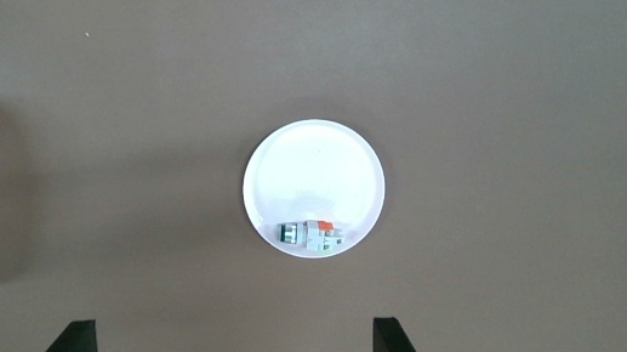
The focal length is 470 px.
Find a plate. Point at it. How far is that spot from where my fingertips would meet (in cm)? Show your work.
Where the fingertips would meet: at (234, 328), depth ≈ 16.4 cm
Plate: at (313, 170), depth ≈ 62.5 cm
Forward = object depth − fingertip depth = 62.5 − 16.4 = 46.1 cm
Right of the fingertips ≈ 7.4 cm
Down from the fingertips ≈ -4.2 cm
Total distance = √(forward² + right² + down²) = √(46.1² + 7.4² + (-4.2)²) = 46.9 cm
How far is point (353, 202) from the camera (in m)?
0.629
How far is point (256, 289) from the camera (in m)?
0.653
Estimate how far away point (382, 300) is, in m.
0.653
